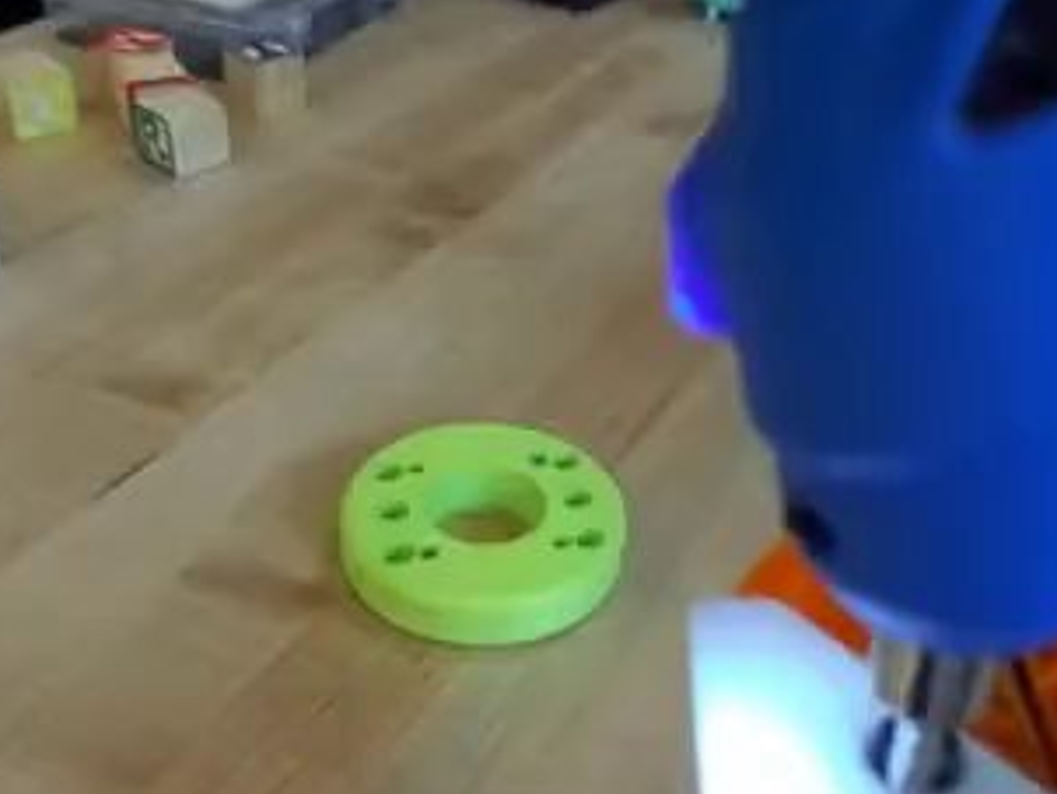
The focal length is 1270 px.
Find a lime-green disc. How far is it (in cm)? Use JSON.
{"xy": [481, 515], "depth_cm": 41.3}
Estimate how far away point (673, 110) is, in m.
0.706
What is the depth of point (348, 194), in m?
0.588
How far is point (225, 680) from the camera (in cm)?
35.5
